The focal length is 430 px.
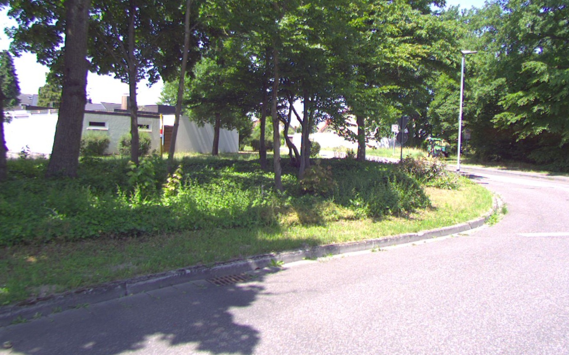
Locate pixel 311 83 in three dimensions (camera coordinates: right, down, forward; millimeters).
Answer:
(615, -2054, 9572)

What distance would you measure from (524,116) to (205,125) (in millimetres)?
19822

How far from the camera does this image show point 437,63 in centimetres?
1934

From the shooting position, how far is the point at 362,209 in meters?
8.09

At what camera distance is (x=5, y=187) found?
7756mm

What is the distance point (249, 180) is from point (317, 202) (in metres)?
3.28

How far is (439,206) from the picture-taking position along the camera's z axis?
31.6 feet

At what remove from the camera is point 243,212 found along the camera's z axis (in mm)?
7063

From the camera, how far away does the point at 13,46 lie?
1313 cm

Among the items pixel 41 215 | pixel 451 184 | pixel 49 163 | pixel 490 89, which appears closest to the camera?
pixel 41 215

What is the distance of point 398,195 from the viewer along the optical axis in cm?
856

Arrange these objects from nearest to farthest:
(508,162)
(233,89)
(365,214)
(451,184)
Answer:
(365,214)
(451,184)
(233,89)
(508,162)

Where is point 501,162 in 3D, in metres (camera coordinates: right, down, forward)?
(15.24, -1.05, 30.77)

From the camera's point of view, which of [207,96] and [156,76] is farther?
[207,96]

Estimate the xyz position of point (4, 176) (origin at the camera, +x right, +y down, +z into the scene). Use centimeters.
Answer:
(-610, -1, 899)

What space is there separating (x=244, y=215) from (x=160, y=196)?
8.25 ft

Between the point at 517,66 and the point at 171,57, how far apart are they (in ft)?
72.1

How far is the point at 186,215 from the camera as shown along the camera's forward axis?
21.5ft

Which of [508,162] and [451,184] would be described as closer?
[451,184]

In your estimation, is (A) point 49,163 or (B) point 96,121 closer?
(A) point 49,163

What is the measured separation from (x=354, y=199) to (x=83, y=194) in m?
4.97

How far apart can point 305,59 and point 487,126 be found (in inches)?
1063

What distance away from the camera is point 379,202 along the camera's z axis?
28.2 ft
